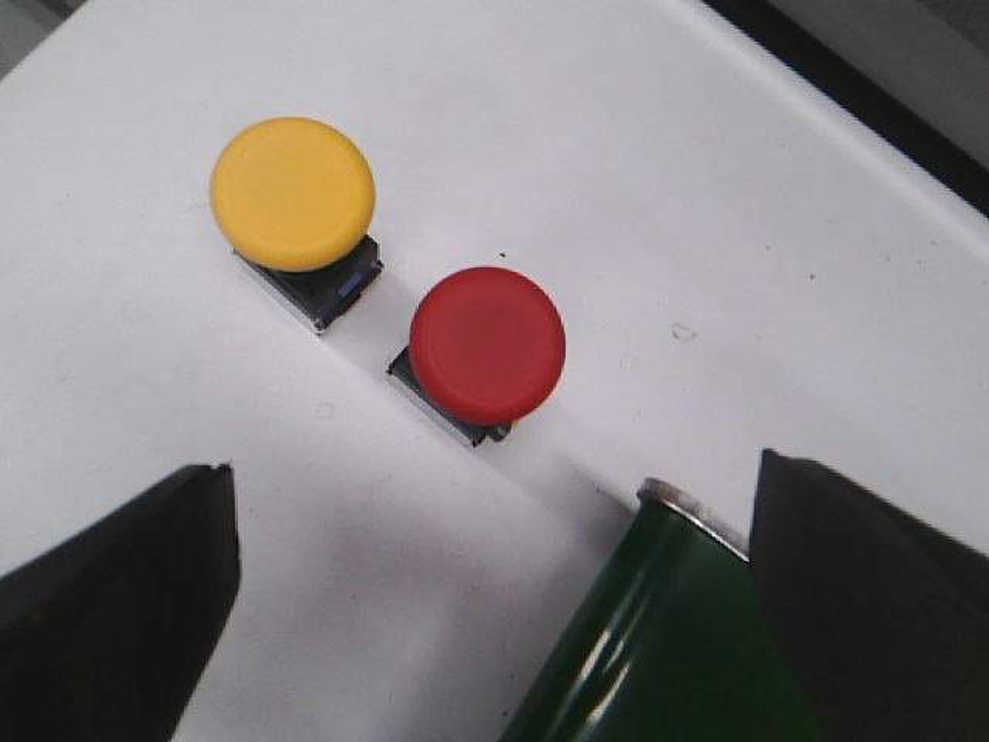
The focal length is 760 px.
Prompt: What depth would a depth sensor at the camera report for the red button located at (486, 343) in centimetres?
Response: 18.4 cm.

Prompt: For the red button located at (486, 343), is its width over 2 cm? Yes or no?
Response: Yes.

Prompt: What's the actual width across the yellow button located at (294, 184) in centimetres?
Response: 3.7 cm.

